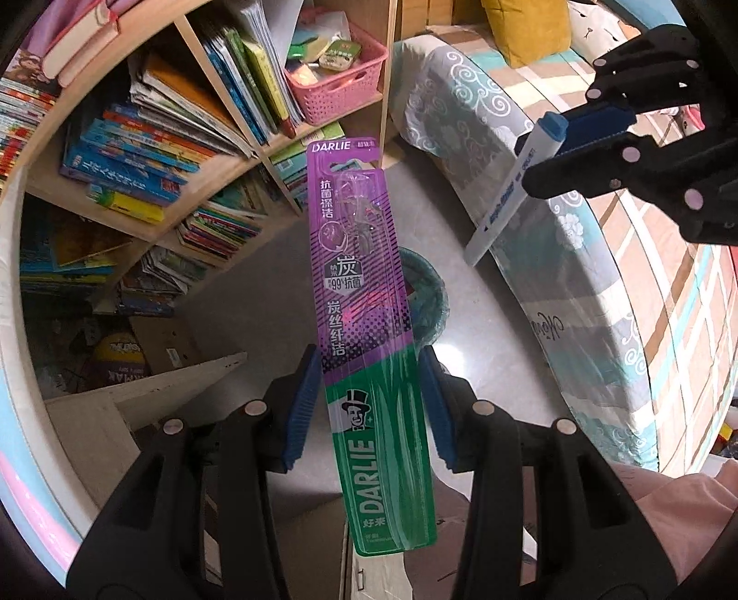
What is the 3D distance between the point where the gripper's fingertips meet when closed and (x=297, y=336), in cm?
73.8

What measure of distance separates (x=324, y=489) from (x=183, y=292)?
0.792 meters

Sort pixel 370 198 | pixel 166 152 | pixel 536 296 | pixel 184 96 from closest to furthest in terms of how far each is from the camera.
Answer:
pixel 370 198 → pixel 184 96 → pixel 166 152 → pixel 536 296

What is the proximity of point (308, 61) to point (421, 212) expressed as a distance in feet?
1.923

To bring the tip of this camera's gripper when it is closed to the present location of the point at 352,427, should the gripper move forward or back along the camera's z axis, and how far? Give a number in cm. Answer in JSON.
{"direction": "back", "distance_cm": 2.0}

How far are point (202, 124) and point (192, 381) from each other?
0.524 metres

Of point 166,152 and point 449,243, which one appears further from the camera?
point 449,243

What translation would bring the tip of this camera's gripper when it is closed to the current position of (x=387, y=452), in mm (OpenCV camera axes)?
(8, 34, -24)

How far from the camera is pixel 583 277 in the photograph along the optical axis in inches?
16.94

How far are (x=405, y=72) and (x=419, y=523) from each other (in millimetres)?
741

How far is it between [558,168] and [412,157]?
0.921 meters

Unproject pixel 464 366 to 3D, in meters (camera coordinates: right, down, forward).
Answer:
(0.291, 0.237, 0.826)

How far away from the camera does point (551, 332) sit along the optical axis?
0.628 metres

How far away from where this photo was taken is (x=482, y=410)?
7.3 cm

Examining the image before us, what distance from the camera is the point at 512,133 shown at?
0.422 meters

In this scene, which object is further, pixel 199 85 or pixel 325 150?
pixel 199 85

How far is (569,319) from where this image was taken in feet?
1.725

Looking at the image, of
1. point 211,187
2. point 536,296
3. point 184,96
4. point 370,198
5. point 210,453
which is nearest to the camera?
point 210,453

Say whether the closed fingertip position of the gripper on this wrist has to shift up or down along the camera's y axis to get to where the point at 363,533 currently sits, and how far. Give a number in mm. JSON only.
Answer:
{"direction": "down", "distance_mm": 77}

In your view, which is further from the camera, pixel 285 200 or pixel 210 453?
pixel 285 200

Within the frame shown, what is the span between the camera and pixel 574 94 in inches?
17.42

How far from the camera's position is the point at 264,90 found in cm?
35.1

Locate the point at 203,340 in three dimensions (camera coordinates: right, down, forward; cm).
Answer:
(-55.2, 16.9, 81.1)

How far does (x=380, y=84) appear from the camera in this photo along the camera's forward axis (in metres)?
0.479

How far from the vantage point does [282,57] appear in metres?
0.313

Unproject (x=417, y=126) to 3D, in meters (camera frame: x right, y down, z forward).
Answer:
(0.120, -0.417, 0.634)

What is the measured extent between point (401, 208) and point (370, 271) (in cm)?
79.9
